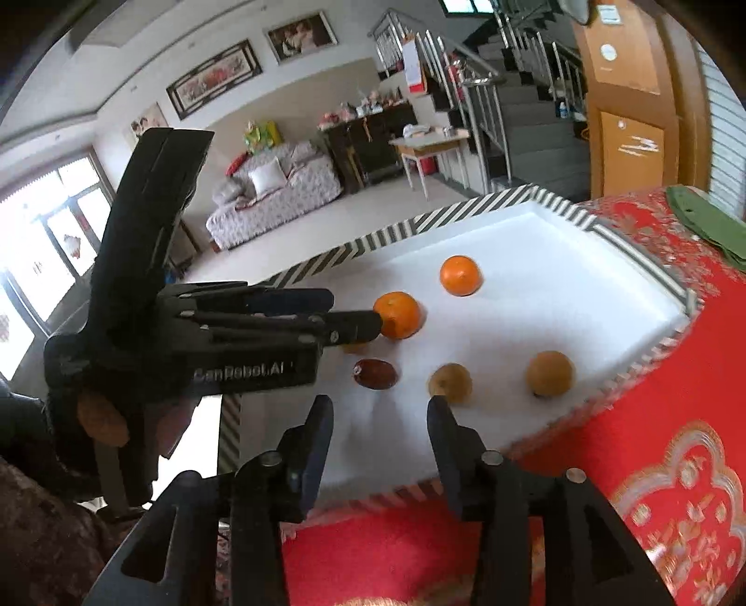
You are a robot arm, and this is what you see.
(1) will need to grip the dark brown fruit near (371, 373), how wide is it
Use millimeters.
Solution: That'd be about 18 millimeters.
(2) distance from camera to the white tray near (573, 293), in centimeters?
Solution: Its depth is about 18.1 centimeters.
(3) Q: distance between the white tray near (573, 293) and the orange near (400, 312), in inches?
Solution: My estimate is 5.4 inches.
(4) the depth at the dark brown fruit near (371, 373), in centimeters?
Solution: It's about 17.1 centimeters away.
